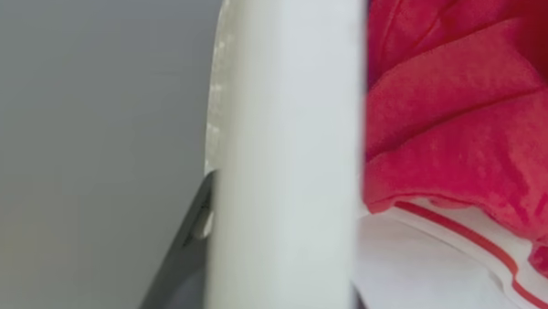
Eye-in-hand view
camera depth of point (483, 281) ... 15cm
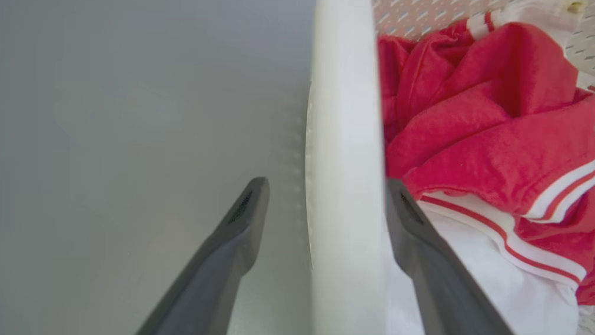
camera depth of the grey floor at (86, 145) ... 18cm
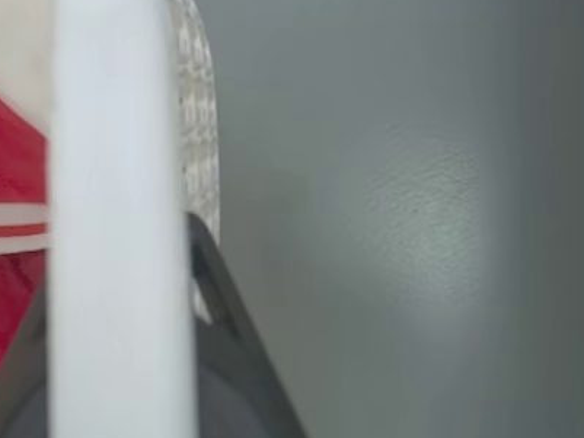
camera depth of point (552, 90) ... 31cm
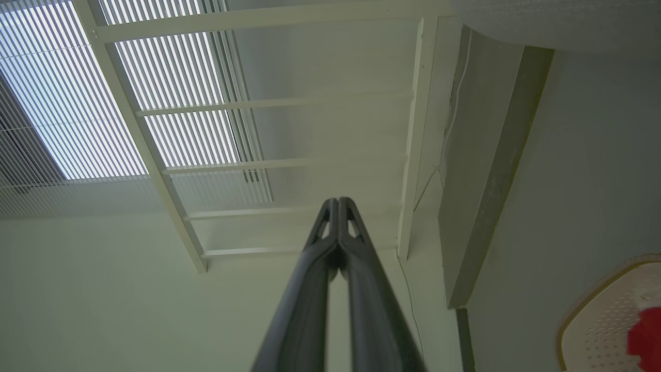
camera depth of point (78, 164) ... 112cm
